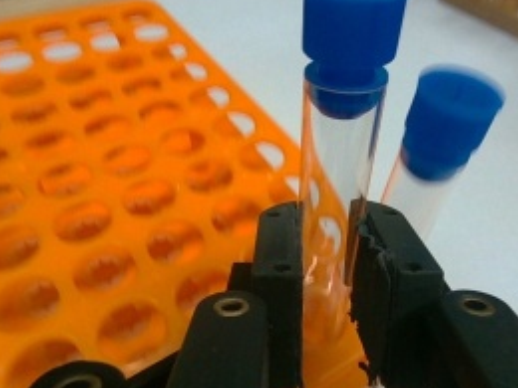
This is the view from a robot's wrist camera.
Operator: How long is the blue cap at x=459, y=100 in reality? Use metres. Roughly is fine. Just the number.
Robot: 0.02
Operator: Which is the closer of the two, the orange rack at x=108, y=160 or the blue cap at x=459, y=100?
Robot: blue cap
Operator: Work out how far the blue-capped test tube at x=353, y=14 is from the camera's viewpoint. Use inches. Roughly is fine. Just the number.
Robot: 2
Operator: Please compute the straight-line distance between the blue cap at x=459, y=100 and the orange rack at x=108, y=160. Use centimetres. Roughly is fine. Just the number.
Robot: 13
